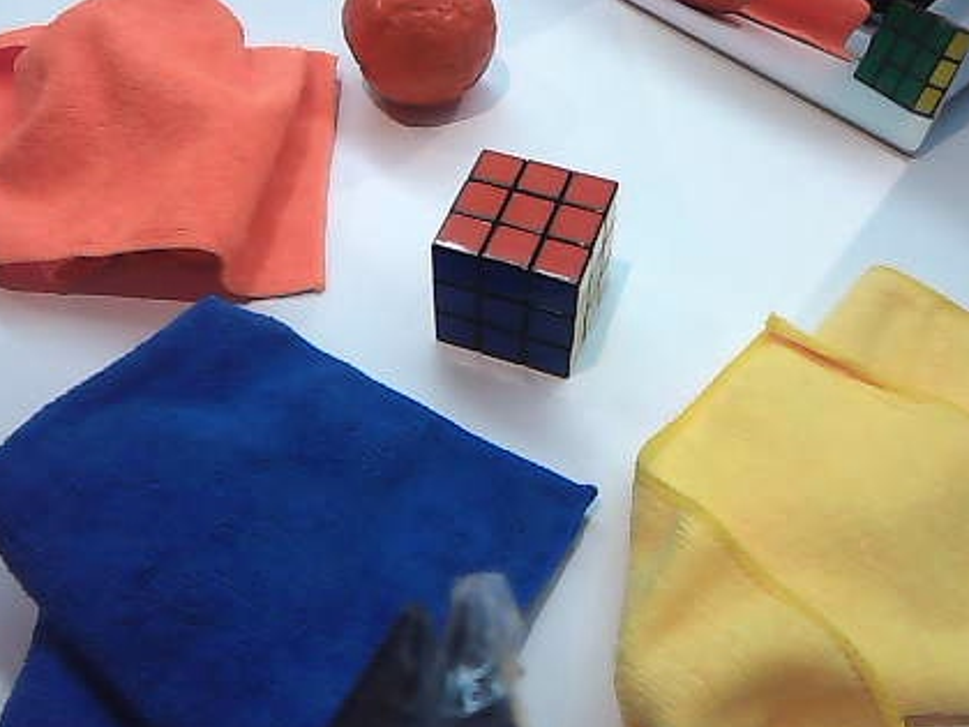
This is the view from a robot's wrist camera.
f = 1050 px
the blue cloth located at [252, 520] left or right of hand - Left
